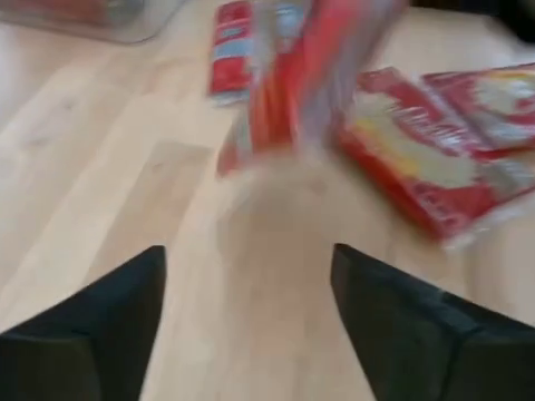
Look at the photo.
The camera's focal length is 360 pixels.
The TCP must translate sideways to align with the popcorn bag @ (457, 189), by 153 millimeters right.
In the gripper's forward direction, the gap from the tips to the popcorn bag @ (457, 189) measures 136 millimeters.
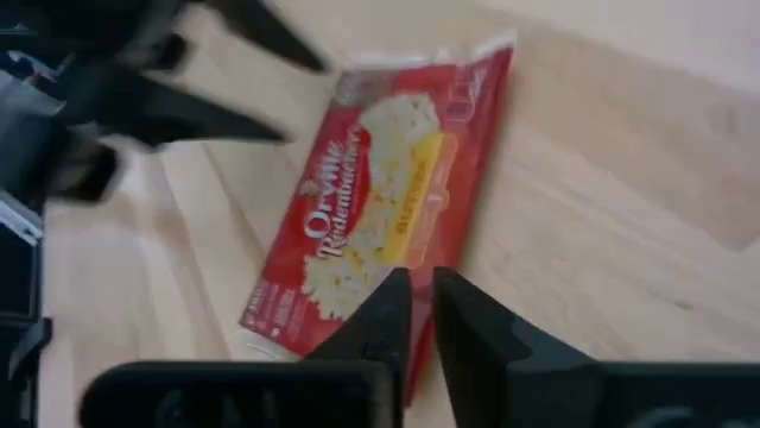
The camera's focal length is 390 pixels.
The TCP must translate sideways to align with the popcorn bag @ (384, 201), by 9 millimeters left.
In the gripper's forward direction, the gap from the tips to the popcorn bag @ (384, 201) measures 77 millimeters.
